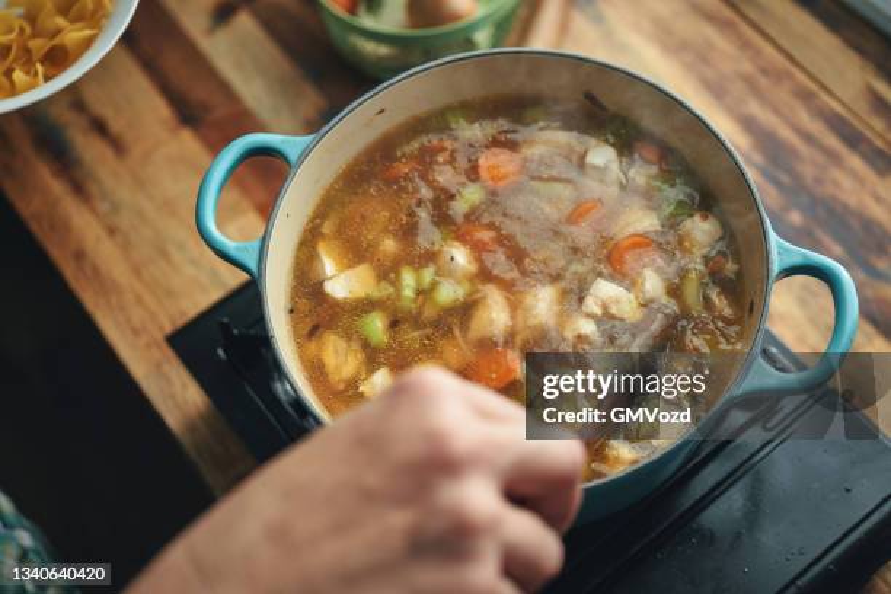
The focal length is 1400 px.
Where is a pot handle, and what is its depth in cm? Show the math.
Position in the image: (840, 329)
Edge pixels: (789, 393), (827, 258)
Span in pixels = sqrt((827 - 789)^2 + (393 - 258)^2) = 140 px
Real span ≈ 6.4 cm
Distance = focal length * real span / span in pixels = 1400 * 6.4 / 140 = 64.0 cm
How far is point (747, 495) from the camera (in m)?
0.710
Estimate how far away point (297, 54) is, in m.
0.903
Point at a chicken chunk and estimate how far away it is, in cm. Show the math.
Position in the image: (339, 358)
Edge pixels: (328, 332), (348, 380)
Span in pixels = sqrt((348 - 328)^2 + (380 - 332)^2) = 52 px
Real span ≈ 2.7 cm
Distance = focal length * real span / span in pixels = 1400 * 2.7 / 52 = 72.7 cm
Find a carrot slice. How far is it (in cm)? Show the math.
Position in the image: (495, 367)
Edge pixels: (466, 373), (520, 363)
Span in pixels = sqrt((520 - 466)^2 + (373 - 363)^2) = 55 px
Real span ≈ 2.8 cm
Distance = focal length * real span / span in pixels = 1400 * 2.8 / 55 = 71.3 cm
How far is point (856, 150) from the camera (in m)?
0.837
